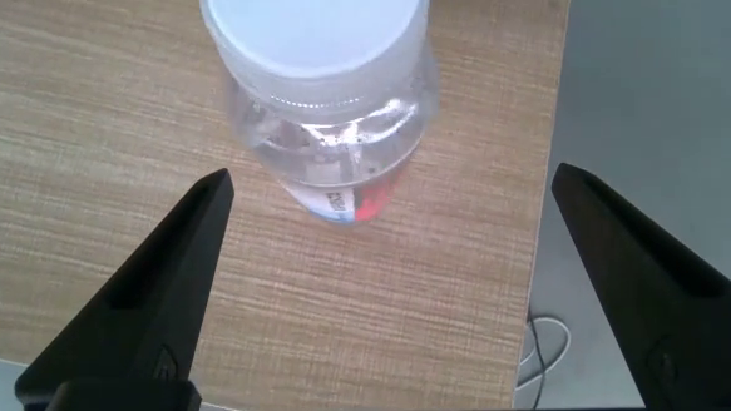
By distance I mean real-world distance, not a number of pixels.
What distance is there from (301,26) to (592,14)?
131.1cm

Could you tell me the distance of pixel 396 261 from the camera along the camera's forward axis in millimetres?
257

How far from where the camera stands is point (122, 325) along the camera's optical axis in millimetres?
71

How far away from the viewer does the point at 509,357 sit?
0.829 feet

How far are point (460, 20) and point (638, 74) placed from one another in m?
1.125

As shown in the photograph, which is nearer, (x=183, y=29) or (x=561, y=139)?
(x=183, y=29)

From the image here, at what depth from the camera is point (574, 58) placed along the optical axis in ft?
3.654

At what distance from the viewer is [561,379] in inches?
40.46

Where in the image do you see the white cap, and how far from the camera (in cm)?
(314, 20), 6.9 cm

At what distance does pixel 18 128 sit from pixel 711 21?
5.032 ft

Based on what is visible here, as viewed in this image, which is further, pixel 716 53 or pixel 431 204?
pixel 716 53

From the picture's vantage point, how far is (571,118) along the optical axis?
111.4cm

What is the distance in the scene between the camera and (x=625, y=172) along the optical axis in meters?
1.097

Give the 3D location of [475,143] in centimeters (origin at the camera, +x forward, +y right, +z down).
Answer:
(27.1, 7.3, -4.1)

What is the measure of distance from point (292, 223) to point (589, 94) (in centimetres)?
113.4

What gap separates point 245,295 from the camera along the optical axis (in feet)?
0.820

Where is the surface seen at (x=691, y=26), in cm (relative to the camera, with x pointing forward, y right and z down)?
(113.9, 90.1, -49.5)
